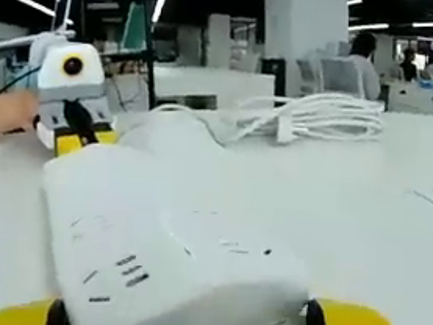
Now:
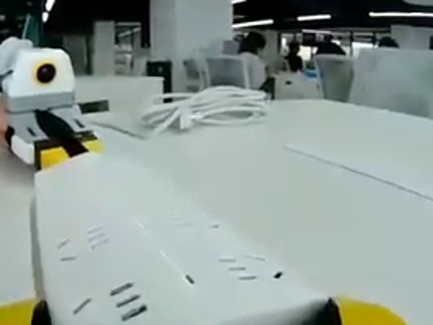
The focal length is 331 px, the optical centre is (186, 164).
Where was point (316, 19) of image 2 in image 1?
[431, 26]
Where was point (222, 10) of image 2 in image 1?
[338, 10]
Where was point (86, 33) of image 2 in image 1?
[201, 25]
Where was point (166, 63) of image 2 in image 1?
[280, 61]
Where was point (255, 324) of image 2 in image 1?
moved
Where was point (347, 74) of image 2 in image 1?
out of view
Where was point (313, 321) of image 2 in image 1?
on the gripper
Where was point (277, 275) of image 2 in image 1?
moved
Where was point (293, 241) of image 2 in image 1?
out of view
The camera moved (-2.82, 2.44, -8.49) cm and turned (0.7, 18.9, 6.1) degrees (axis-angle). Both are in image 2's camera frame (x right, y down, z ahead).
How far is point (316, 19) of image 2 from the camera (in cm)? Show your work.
Match in image 1: (431, 26)
Lens distortion: too large to triangulate
Depth: about 515.6 cm
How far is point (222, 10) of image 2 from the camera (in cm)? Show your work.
Match in image 1: (338, 10)
Lens distortion: too large to triangulate
Depth: about 480.7 cm
